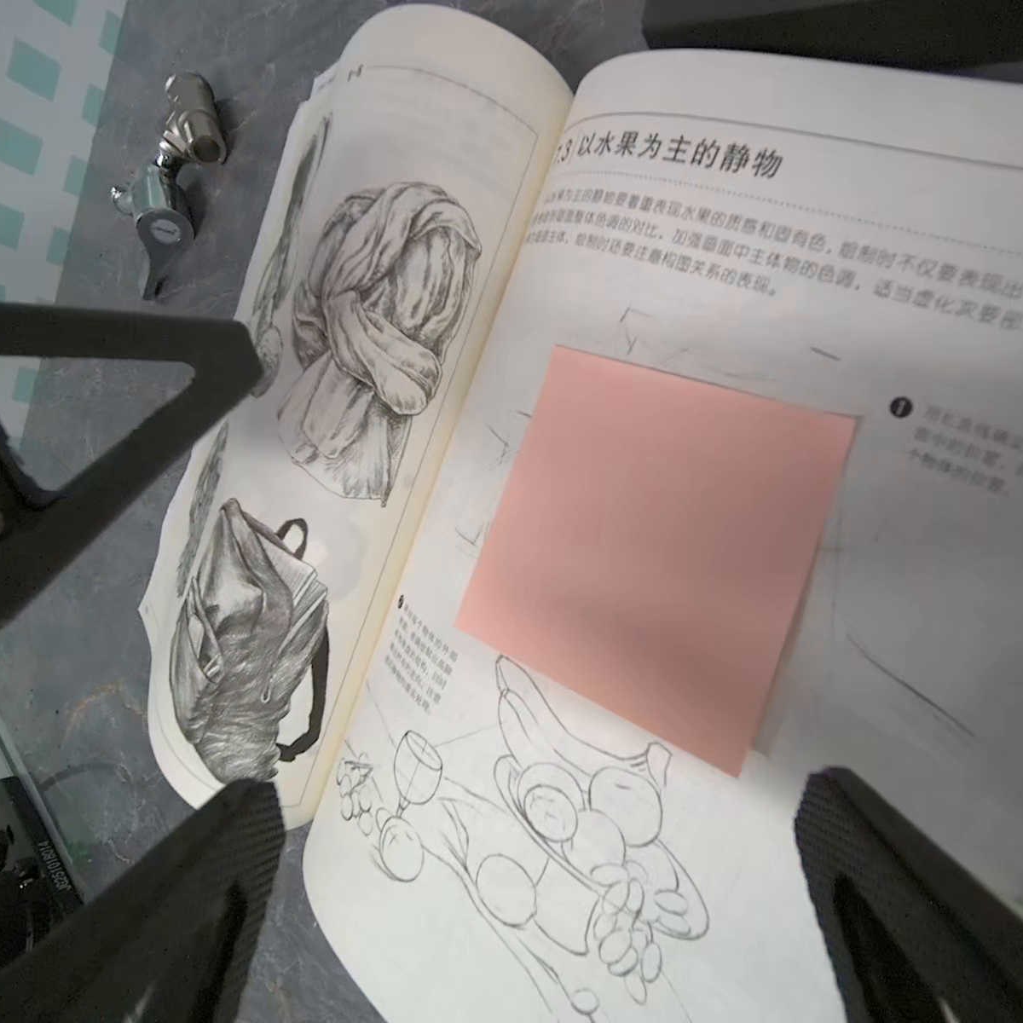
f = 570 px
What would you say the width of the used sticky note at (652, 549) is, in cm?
8.7 centimetres
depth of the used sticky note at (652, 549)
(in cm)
15.3 centimetres
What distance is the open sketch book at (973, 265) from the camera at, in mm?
122 millimetres
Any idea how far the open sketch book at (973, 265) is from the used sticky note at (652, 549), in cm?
9.1 centimetres
